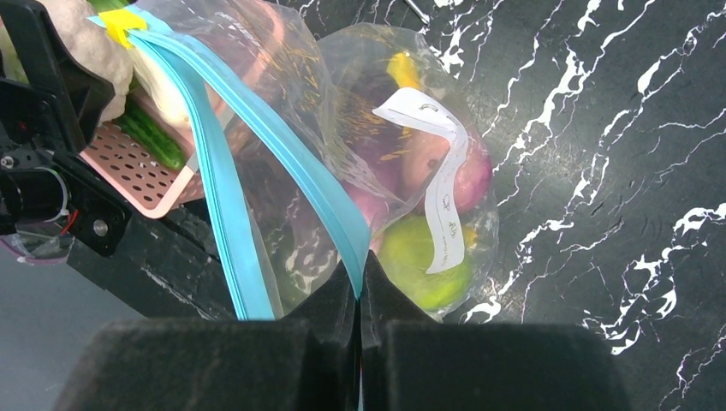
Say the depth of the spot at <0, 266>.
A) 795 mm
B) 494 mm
B)
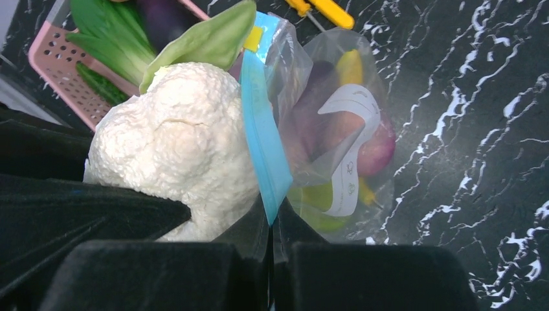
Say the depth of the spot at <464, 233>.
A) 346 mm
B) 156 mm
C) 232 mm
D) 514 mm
A)
